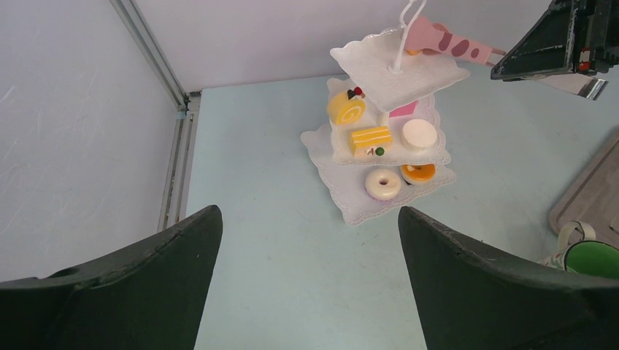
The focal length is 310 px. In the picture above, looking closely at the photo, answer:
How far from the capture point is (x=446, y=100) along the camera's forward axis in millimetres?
747

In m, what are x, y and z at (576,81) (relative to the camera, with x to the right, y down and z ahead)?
(0.266, -0.095, 0.313)

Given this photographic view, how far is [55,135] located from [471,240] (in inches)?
20.76

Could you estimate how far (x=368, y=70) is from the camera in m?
0.448

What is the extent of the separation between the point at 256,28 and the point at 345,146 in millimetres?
363

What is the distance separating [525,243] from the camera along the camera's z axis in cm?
57.0

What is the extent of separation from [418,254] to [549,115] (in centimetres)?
78.8

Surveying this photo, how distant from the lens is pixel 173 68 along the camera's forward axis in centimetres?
75.9

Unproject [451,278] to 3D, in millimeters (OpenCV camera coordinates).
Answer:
(43, 31, 95)

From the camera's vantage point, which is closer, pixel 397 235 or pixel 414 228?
pixel 414 228

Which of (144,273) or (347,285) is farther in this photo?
(347,285)

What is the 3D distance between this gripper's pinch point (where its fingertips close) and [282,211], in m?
0.486

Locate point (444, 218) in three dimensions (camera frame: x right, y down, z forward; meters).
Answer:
(0.254, 0.082, 0.602)

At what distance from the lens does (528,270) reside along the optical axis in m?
0.075

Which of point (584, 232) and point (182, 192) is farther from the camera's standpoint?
point (182, 192)

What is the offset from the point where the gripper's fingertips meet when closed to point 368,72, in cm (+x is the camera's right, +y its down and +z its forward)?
(8.3, -16.5, 29.6)

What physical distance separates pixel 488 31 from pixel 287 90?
1.659 ft

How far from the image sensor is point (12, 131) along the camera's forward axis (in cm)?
36.8

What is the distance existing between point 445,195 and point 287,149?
34.6 cm

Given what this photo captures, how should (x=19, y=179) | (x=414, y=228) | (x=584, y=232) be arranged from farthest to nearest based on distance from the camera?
(x=584, y=232) > (x=19, y=179) > (x=414, y=228)

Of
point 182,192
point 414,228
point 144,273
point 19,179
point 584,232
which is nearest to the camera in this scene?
point 144,273

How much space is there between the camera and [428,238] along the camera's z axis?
0.113m

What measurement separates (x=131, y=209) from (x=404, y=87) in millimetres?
529

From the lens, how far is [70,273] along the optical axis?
7.2cm

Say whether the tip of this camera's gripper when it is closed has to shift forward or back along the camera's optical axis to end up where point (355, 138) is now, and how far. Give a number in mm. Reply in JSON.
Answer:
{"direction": "forward", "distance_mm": 364}

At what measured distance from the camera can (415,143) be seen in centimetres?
50.8

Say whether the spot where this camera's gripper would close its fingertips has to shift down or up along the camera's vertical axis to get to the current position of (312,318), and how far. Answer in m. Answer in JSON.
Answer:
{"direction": "down", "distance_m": 0.223}
